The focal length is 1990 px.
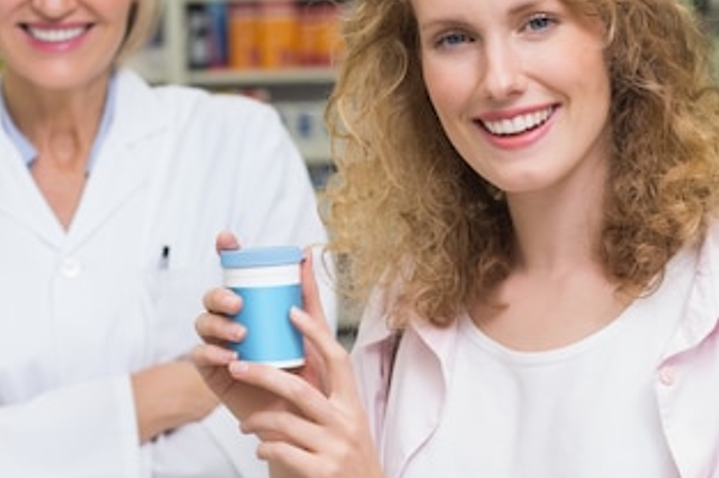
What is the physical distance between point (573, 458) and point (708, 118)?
0.32m

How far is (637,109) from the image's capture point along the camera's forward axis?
1690 mm

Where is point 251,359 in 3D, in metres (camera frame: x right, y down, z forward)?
(-0.08, 0.09, 1.49)

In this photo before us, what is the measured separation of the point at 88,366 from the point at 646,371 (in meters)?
0.98

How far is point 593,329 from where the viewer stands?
1667 millimetres

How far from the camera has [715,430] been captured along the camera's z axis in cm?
156

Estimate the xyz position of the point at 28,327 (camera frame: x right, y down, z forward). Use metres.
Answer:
(-0.40, 0.11, 2.40)

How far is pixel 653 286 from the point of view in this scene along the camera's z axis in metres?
1.65

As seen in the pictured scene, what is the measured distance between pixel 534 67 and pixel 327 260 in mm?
498

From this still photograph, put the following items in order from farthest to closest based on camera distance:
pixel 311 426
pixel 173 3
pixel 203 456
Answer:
pixel 173 3 > pixel 203 456 > pixel 311 426

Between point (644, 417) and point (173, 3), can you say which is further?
point (173, 3)

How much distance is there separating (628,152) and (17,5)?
0.99m

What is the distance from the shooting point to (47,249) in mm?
2428

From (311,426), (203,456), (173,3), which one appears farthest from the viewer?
(173,3)

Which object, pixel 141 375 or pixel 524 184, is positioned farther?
pixel 141 375

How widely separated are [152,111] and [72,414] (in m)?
0.44

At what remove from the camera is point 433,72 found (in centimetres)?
163

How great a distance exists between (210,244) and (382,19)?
77cm

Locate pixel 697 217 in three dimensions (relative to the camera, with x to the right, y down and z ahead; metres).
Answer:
(0.28, -0.02, 1.64)

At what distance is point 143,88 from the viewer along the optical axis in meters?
2.56

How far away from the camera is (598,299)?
66.2 inches

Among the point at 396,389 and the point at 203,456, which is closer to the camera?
the point at 396,389

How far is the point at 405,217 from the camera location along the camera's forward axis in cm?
182
